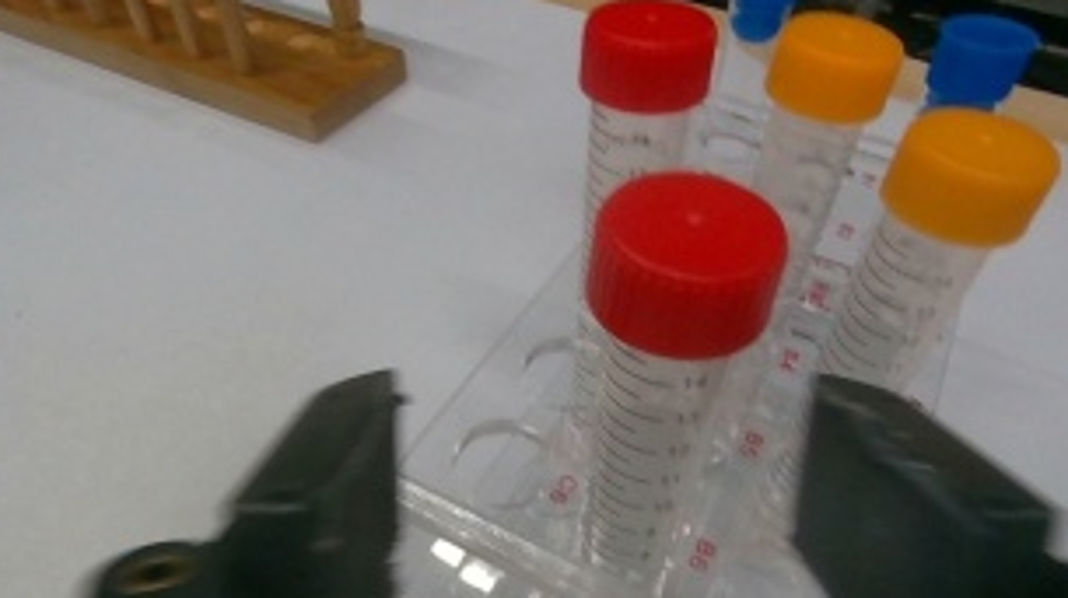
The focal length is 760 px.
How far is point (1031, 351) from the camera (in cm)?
25.2
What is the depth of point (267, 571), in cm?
6.8
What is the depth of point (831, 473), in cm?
8.8
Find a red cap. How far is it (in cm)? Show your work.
Pixel: (691, 239)
Endpoints: (592, 248), (775, 282)
Span in the image = √((775 - 592)² + (282 - 248)²) = 186 px
Actual span ≈ 1.9 cm
Depth = focal length × actual span / span in the image = 760 × 1.9 / 186 = 7.8 cm
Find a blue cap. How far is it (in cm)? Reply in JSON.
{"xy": [985, 43], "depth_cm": 13.6}
